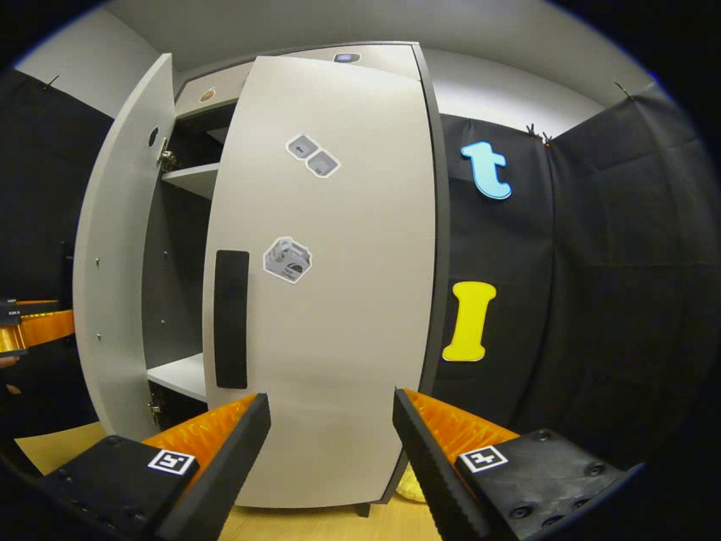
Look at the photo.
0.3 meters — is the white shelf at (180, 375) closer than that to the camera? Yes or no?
no
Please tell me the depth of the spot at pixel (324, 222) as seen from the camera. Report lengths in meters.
approximately 0.291 meters
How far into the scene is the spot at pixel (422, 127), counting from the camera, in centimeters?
approximately 30.1 centimeters
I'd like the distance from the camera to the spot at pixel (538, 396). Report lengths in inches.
approximately 30.6 inches
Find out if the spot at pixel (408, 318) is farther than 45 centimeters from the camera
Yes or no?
no
